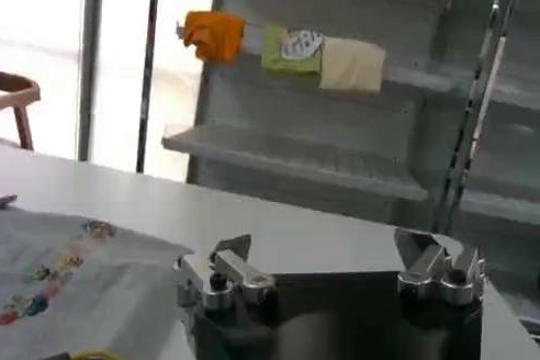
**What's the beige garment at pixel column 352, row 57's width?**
approximately 187 millimetres

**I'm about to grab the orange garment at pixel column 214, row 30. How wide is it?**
approximately 180 millimetres

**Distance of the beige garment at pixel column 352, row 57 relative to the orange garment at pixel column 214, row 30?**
approximately 436 millimetres

